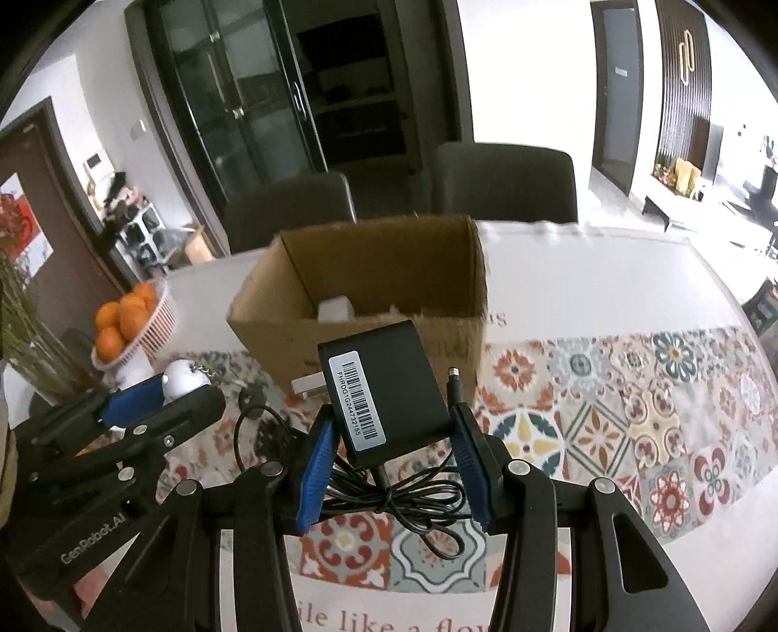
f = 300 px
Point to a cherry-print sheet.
No cherry-print sheet in view, so I can't say.
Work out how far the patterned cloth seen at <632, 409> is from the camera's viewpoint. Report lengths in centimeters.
27.4 centimeters
